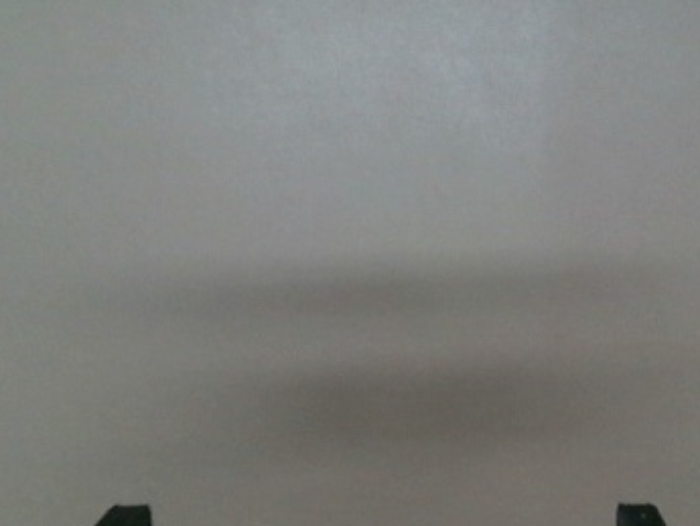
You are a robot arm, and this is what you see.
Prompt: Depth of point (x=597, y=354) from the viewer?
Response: Looks like 52.8 centimeters.

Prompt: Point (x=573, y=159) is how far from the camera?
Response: Around 51.1 centimeters.

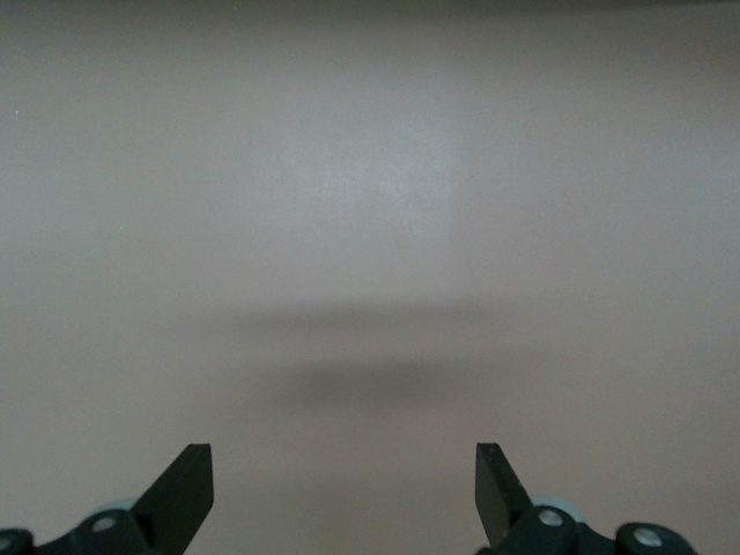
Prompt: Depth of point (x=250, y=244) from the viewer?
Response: Looks like 52.0 centimeters.

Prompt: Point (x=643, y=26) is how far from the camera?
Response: Around 49.7 centimeters.

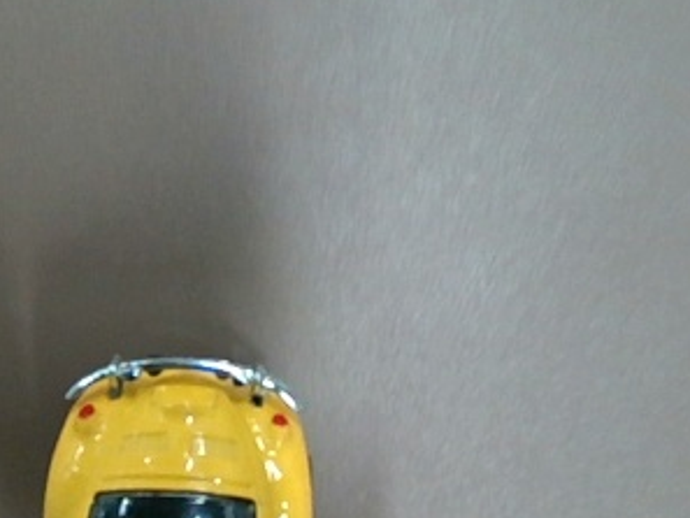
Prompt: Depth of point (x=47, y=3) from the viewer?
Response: Looks like 16.2 centimeters.

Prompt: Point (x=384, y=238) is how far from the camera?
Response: Around 17.3 centimeters.

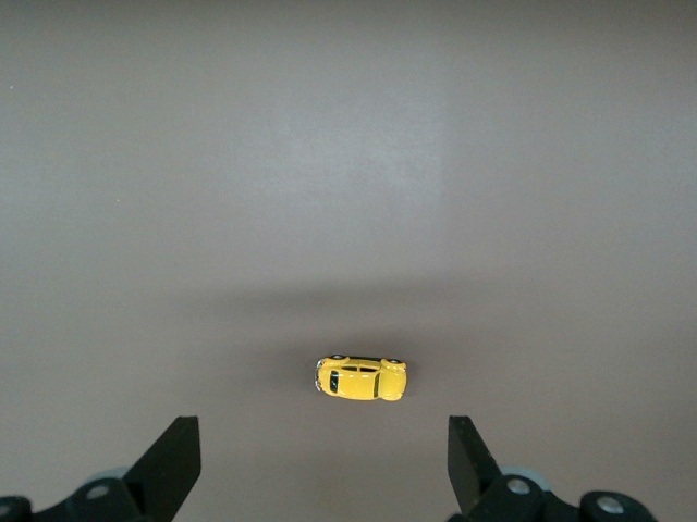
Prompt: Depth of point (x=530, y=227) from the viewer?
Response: Looks like 49.9 centimeters.

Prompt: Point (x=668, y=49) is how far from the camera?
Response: Around 47.6 centimeters.

